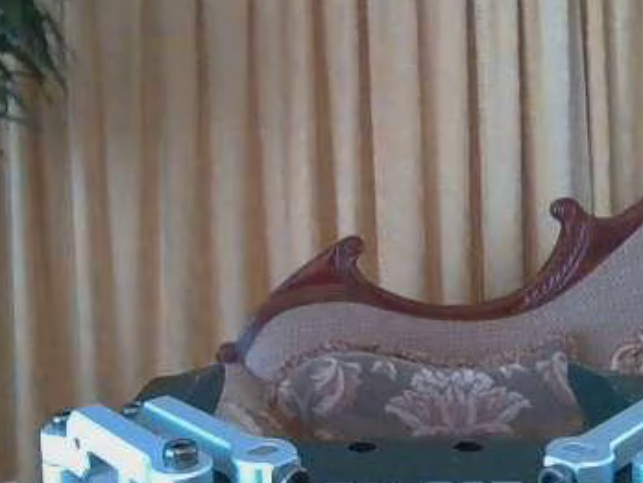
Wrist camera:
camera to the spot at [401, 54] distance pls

Relative to the camera, the spot at [401, 54] sits at a depth of 228.6 centimetres.

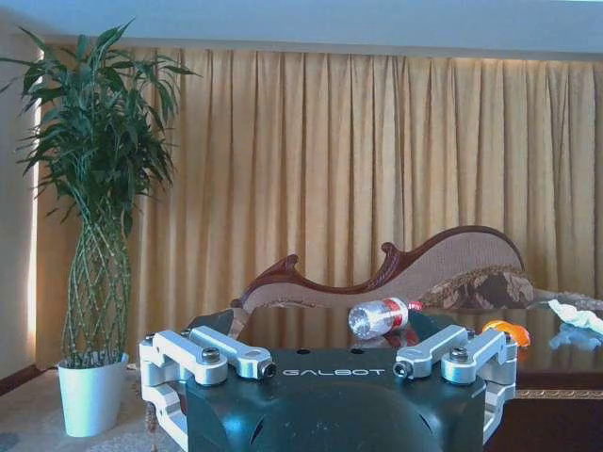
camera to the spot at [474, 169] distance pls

Relative to the camera, the spot at [474, 169] sits at a depth of 271.8 centimetres.

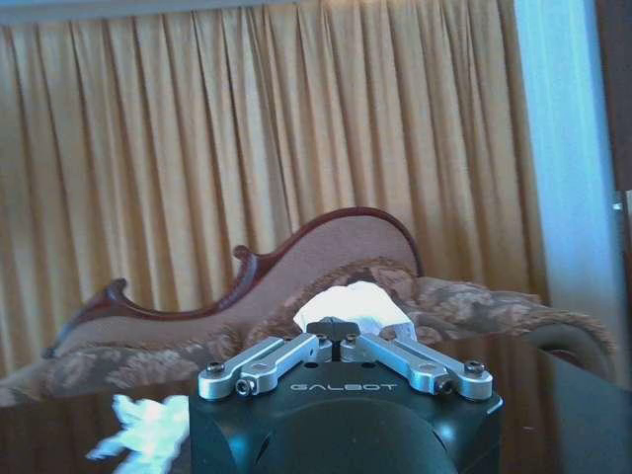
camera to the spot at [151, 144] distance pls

Relative to the camera, the spot at [151, 144] sits at a depth of 219.8 centimetres.

